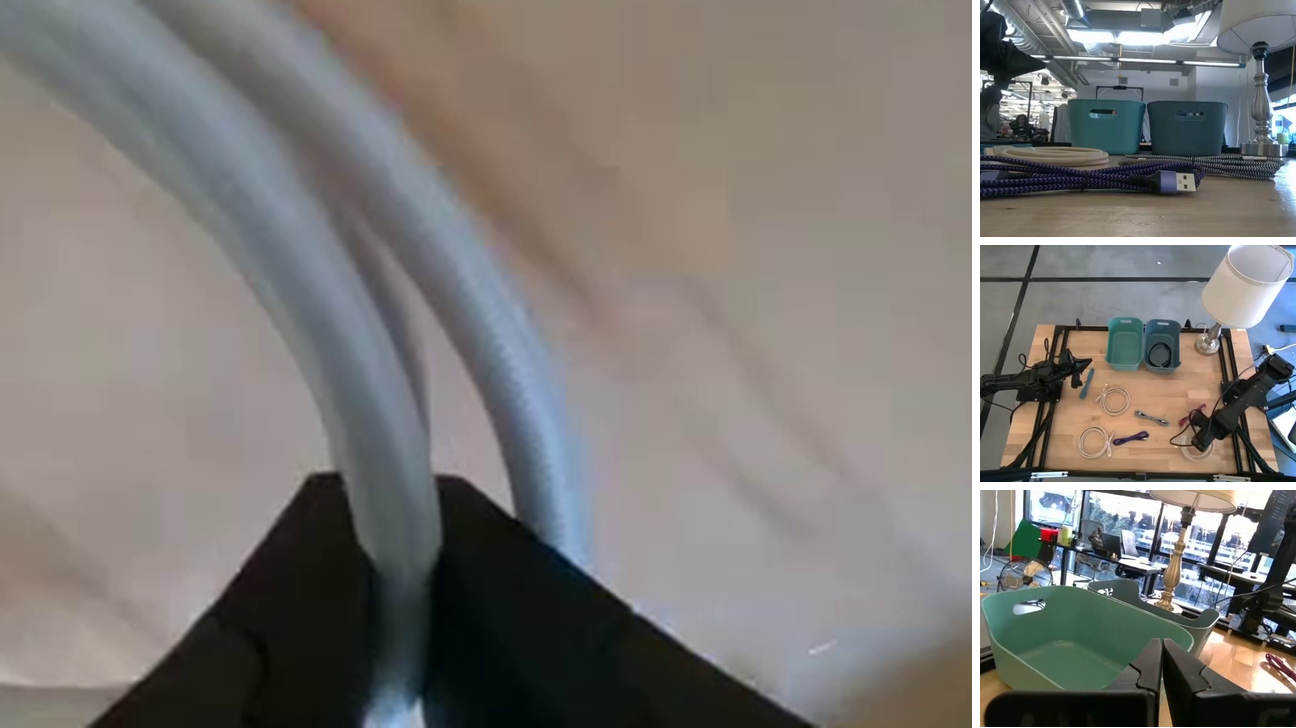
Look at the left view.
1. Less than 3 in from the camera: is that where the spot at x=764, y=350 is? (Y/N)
N
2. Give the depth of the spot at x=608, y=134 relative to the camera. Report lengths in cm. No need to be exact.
I'd say 14 cm.
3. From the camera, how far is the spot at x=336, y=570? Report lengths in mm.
82 mm, roughly.
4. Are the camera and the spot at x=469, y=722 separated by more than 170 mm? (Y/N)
N
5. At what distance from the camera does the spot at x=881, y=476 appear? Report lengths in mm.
The spot at x=881, y=476 sits about 163 mm away.
